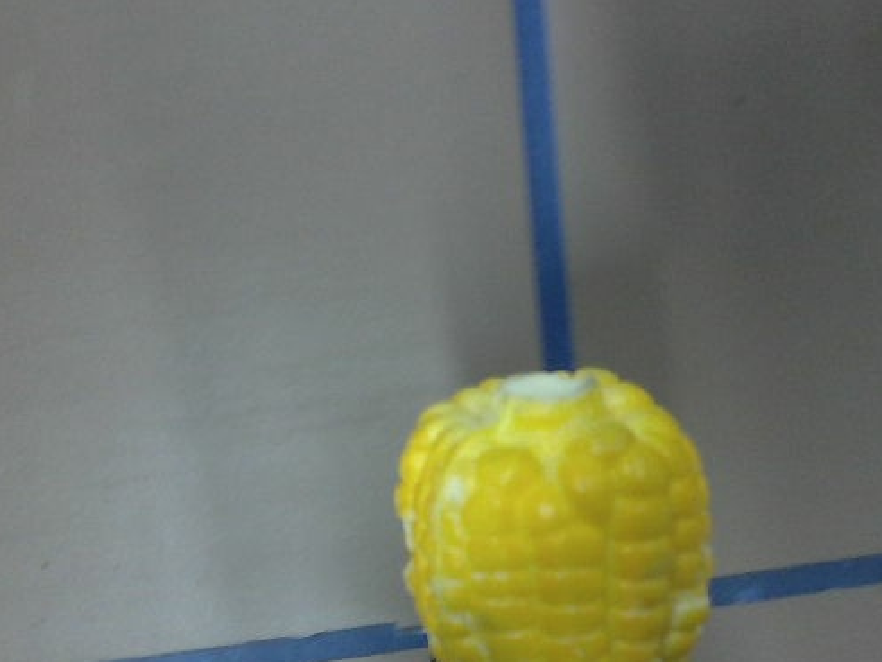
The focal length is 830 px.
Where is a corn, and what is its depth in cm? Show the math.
Position in the image: (553, 488)
Edges: (415, 598), (709, 578)
Apparent size = √((709 - 415)² + (598 - 578)²) = 295 px
Real size ≈ 4.6 cm
Depth = focal length · real size / apparent size = 830 · 4.6 / 295 = 12.9 cm
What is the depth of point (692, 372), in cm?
26.8
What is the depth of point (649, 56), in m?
0.257
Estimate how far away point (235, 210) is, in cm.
26.1
